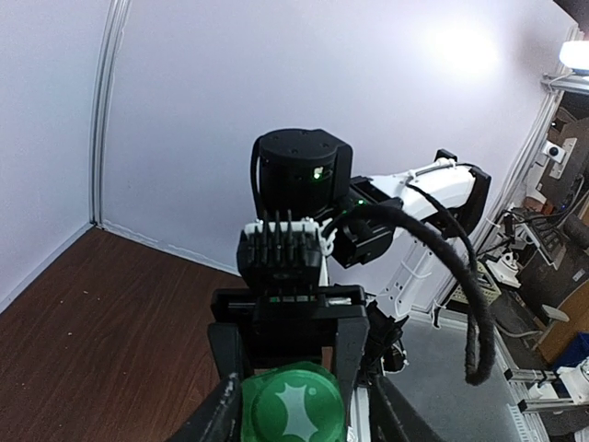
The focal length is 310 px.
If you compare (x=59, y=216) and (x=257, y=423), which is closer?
(x=257, y=423)

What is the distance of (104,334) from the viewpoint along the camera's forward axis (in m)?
0.471

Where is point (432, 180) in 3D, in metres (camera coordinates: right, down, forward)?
(0.159, -0.061, 0.355)

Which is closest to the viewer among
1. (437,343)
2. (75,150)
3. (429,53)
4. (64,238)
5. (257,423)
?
(257,423)

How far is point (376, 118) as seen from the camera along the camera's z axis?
2.023 feet

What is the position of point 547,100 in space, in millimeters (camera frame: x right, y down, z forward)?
(589, -312, 540)

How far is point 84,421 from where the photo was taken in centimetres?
32.6

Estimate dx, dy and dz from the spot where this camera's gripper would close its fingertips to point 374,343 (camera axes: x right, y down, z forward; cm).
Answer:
(14.6, 17.8, 50.4)

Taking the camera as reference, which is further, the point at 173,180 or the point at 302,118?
the point at 173,180

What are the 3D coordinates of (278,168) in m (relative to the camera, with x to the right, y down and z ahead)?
(-0.016, -0.041, 0.204)

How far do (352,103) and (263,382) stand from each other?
0.616 m

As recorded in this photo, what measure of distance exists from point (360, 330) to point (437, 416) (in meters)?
0.554

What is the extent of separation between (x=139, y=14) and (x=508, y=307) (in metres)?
2.265

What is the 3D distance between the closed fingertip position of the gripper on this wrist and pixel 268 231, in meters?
0.070

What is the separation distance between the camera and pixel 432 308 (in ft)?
2.761

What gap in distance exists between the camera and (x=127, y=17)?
0.521m

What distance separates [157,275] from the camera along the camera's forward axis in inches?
25.74

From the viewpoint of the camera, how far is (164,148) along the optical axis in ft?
2.191

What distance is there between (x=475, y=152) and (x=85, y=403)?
0.913 m

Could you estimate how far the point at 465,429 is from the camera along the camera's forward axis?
511mm

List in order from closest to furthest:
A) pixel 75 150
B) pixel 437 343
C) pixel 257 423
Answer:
pixel 257 423 < pixel 75 150 < pixel 437 343

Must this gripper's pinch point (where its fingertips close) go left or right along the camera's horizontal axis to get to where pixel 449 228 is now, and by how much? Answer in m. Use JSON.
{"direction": "right", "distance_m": 0.231}

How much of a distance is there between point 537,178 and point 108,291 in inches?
40.92

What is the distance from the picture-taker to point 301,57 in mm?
567

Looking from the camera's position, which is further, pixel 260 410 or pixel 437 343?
pixel 437 343

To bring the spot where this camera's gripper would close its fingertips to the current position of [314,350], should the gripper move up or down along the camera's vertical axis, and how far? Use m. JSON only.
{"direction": "down", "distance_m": 0.028}

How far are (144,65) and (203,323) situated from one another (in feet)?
1.928
